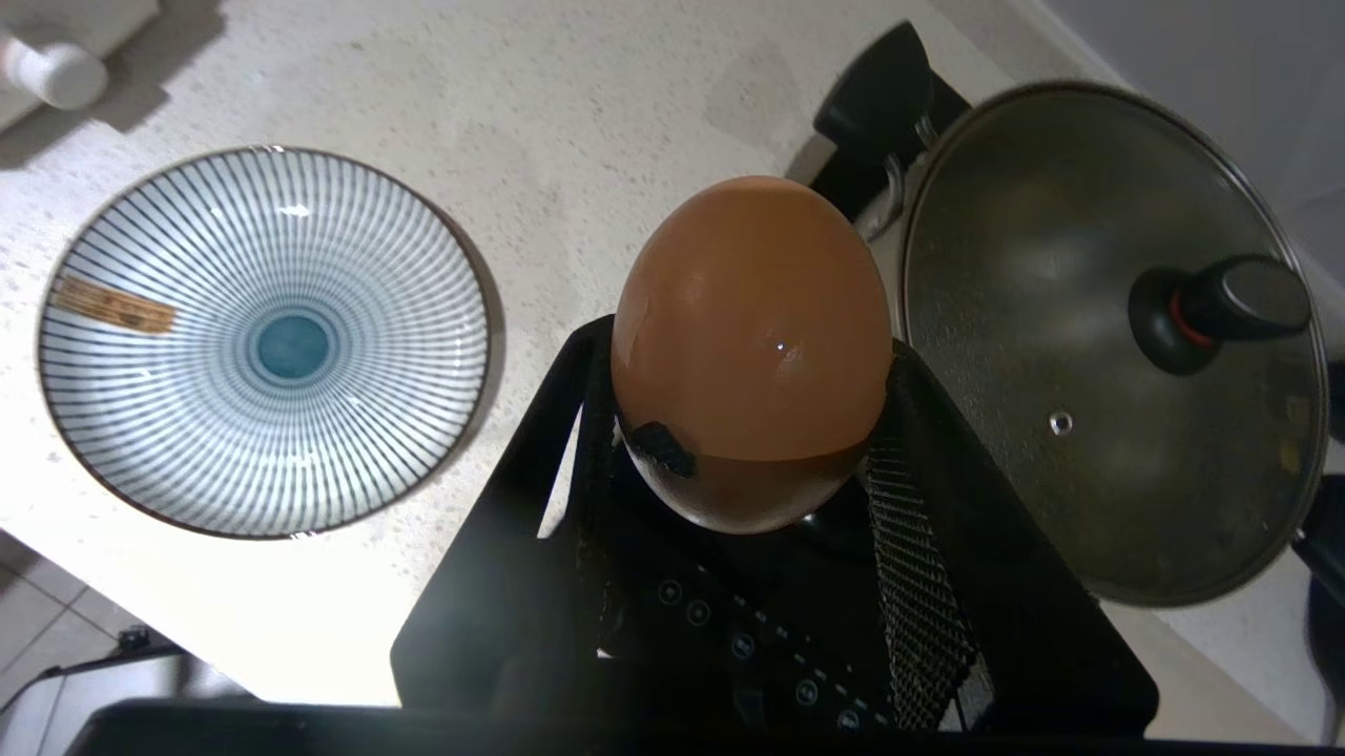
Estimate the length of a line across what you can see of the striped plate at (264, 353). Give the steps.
Real span: about 17.1 cm
Endpoints: (240, 149), (286, 535)
Apparent span = sqrt((286 - 240)^2 + (535 - 149)^2) = 389 px
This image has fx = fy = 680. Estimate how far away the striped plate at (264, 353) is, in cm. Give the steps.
Distance = focal length * real span / apparent span = 680 * 17.1 / 389 = 29.9 cm
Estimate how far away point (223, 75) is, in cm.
33.3
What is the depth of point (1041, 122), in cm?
31.2
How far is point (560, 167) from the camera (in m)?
0.363
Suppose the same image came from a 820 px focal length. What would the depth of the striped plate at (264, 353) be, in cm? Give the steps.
Distance = focal length * real span / apparent span = 820 * 17.1 / 389 = 36.0 cm
